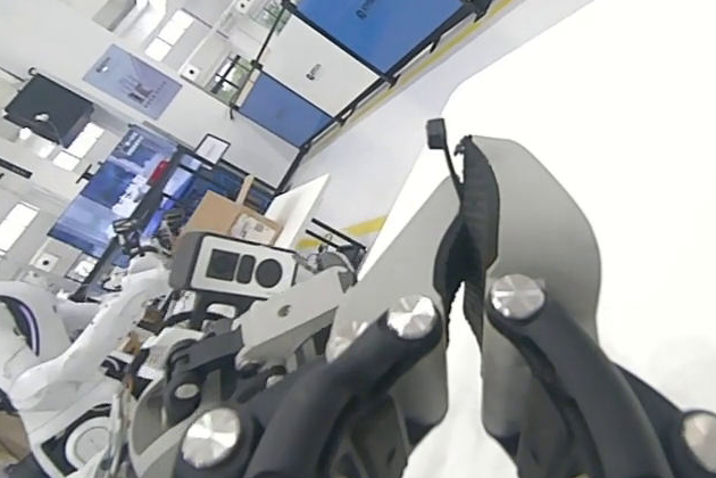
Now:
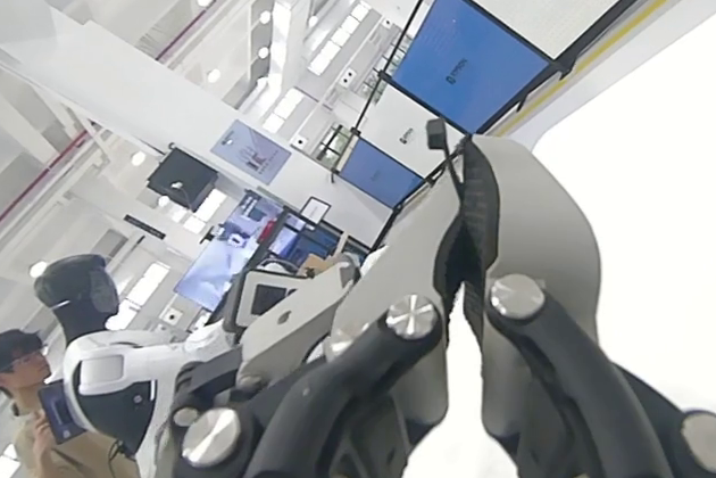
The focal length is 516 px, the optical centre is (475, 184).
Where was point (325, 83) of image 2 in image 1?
[219, 7]
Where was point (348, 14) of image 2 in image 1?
out of view
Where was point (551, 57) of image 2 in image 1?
out of view
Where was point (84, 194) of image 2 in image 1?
out of view
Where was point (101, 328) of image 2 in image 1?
out of view
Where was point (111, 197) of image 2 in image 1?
out of view
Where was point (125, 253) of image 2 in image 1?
out of view
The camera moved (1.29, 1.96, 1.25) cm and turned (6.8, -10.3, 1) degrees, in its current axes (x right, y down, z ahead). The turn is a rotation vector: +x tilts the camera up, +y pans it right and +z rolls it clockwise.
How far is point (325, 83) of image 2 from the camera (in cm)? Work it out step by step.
Same point in image 1: (219, 7)
Lens distortion: too large to triangulate
Estimated depth ≈ 694.9 cm
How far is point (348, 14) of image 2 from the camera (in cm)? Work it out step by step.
Same point in image 1: out of view, so can't triangulate
Estimated depth ≈ 706.5 cm
